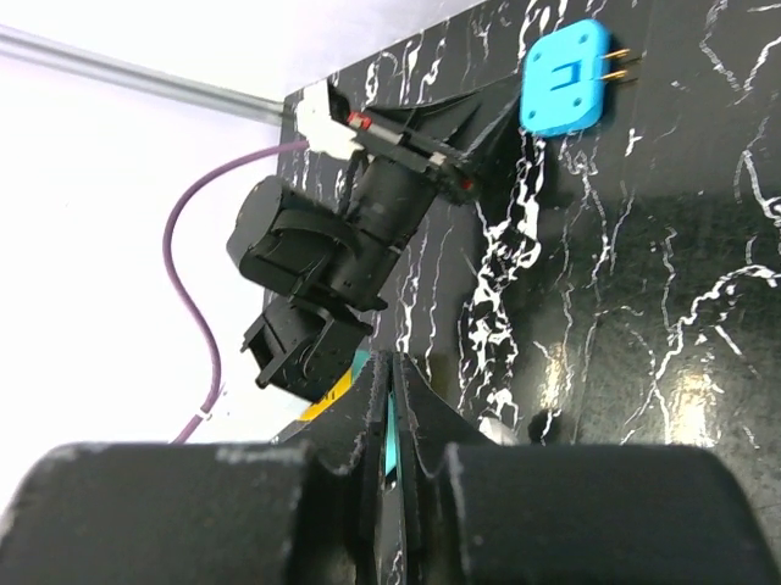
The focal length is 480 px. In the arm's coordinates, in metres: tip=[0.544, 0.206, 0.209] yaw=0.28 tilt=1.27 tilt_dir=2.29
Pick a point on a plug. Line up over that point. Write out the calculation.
Plug: at (565, 79)
Going straight down, the gripper lands at: (678, 366)
Offset right in the picture: about -0.039 m
Offset up in the picture: about 0.187 m
Picture right, in the arm's axes = (cos(yaw), sin(yaw)) = (cos(0.28), sin(0.28)) = (0.961, 0.276)
Picture up, in the arm's axes = (-sin(yaw), cos(yaw)) = (-0.276, 0.961)
Move = offset right * picture right + offset up * picture up = -0.039 * (0.961, 0.276) + 0.187 * (-0.276, 0.961) = (-0.089, 0.169) m
Goal = tip + move = (0.544, 0.206) + (-0.089, 0.169) = (0.455, 0.375) m
Distance to move = sqrt((-0.089)^2 + 0.169^2) = 0.191 m
Lined up before moving (within 0.02 m)? 0.191 >= 0.02, so no
